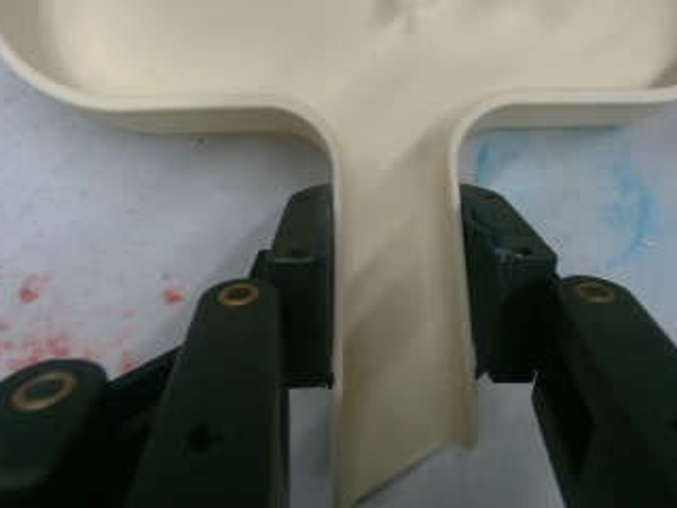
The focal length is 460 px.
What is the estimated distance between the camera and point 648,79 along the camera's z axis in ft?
0.337

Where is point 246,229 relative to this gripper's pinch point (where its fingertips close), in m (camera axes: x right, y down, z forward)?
(-0.034, -0.001, 0.005)

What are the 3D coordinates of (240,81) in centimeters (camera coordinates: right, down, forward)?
(-2.3, -4.0, 10.8)

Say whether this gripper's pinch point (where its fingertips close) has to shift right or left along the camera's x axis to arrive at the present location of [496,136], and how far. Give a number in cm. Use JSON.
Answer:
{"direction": "right", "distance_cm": 2.8}

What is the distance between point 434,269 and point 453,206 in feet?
0.051

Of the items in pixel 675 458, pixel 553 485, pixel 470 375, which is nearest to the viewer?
pixel 675 458

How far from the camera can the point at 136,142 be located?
0.117 m

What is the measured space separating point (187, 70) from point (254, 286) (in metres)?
0.071

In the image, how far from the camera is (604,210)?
112 mm

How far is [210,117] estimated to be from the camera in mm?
93

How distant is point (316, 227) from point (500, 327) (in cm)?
3.2

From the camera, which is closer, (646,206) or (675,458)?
(675,458)

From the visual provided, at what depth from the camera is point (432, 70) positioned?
106 mm

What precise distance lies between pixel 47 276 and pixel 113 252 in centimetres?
1.6

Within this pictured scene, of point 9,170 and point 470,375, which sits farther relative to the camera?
point 9,170

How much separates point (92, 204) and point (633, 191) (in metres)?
0.135

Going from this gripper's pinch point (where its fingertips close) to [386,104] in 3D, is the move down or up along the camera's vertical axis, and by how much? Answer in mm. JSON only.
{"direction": "up", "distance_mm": 30}

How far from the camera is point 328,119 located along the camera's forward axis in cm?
10.6

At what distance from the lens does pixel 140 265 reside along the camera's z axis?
11.2 cm

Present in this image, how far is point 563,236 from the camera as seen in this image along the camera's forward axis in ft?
0.364

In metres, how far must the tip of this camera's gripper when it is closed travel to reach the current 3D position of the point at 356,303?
0.020

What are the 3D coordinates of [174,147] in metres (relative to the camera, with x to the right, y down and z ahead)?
(-0.040, -0.026, 0.116)

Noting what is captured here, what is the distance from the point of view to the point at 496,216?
77 millimetres

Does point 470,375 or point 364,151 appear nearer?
point 470,375

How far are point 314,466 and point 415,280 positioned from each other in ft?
0.150

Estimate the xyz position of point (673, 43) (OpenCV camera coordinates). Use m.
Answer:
(0.079, -0.050, 0.103)

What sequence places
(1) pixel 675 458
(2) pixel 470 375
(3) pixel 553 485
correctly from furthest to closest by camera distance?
1. (3) pixel 553 485
2. (2) pixel 470 375
3. (1) pixel 675 458
